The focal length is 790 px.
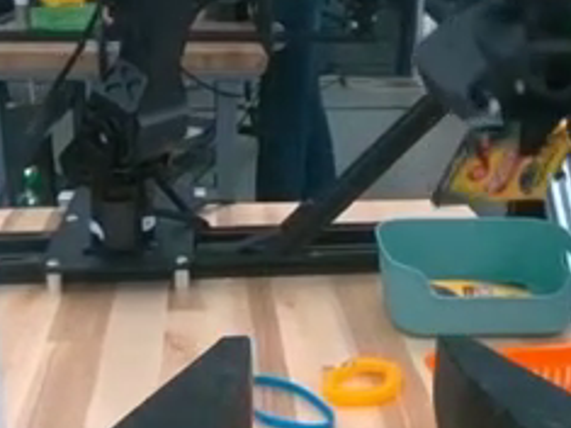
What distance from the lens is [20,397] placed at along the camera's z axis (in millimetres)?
511

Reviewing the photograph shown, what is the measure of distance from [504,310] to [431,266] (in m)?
0.095

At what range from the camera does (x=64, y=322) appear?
0.606 m

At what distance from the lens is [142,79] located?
613 millimetres

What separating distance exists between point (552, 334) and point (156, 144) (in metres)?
0.342

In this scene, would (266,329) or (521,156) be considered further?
(266,329)

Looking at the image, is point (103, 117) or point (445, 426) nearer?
point (445, 426)

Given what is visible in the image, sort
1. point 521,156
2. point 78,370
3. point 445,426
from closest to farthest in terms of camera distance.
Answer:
point 445,426 → point 521,156 → point 78,370

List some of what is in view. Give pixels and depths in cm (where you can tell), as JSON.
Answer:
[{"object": "yellow-green crayon box", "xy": [504, 169], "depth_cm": 49.3}, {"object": "teal bin", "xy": [479, 278]}]

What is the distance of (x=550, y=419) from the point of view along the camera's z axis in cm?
7.8

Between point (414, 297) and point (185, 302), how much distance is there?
186 millimetres

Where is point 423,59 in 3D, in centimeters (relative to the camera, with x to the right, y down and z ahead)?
(8.2, -9.1, 46.9)

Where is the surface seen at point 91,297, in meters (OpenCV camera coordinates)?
(-0.160, 0.069, 0.648)

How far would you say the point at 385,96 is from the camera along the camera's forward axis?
4.144 m

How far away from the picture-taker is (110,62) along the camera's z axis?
62.1 cm

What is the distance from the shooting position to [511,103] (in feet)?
1.556

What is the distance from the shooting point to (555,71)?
45.2 cm

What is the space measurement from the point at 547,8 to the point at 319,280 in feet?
1.061
